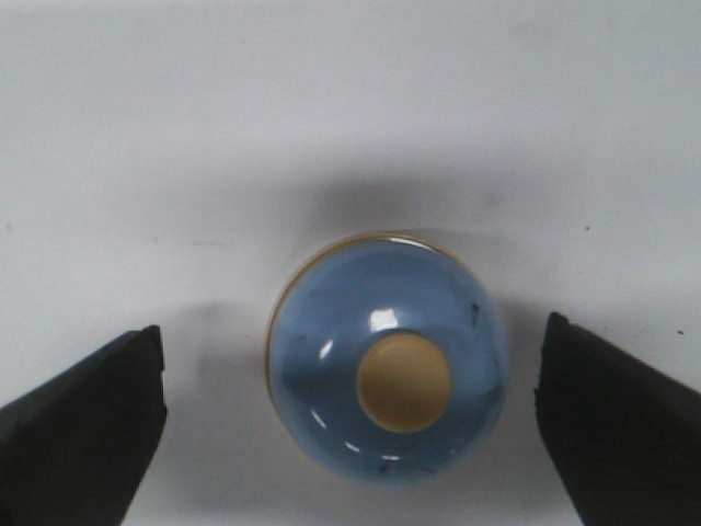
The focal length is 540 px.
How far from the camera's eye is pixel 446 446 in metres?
0.117

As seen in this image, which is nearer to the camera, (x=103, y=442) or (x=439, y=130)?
(x=103, y=442)

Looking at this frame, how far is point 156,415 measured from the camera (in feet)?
0.354

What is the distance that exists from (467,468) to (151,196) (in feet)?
0.384

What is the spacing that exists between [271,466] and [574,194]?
4.57 inches

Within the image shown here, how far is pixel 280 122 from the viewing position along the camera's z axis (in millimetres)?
155

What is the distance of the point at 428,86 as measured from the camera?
0.158 meters

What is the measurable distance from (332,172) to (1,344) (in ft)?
0.335

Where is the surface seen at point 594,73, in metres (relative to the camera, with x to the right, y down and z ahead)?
(0.072, -0.049, 0.161)

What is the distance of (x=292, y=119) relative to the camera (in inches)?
6.13

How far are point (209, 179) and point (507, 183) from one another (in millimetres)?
86

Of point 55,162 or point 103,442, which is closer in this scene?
point 103,442

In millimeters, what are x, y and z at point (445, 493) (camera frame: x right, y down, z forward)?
(26, 71, 151)

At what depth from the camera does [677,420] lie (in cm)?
7.4

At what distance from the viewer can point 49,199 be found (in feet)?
0.495

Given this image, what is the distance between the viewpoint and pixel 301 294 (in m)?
0.126

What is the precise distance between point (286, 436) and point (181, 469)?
0.030 metres

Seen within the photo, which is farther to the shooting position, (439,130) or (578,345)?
(439,130)

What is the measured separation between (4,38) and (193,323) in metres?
0.097

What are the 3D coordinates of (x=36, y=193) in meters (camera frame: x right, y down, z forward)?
(-0.088, -0.013, 0.151)

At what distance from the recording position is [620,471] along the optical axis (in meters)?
0.086
